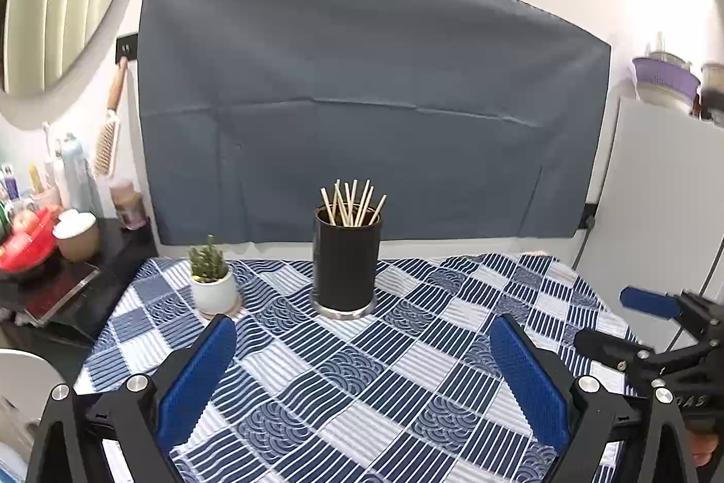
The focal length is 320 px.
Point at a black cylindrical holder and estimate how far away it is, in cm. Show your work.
Position in the image: (346, 265)
Endpoints: (314, 261), (375, 265)
Size in pixels = √((375 − 314)² + (265 − 261)²) = 61 px
Real size ≈ 9.6 cm
Distance from the camera = focal length × real size / size in pixels = 320 × 9.6 / 61 = 50.4 cm
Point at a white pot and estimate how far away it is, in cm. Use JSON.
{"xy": [212, 277], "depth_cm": 45.2}
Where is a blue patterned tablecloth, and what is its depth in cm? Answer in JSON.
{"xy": [363, 408], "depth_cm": 35.1}
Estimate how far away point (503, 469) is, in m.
0.263
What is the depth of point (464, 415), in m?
0.342
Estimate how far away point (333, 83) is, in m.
0.562
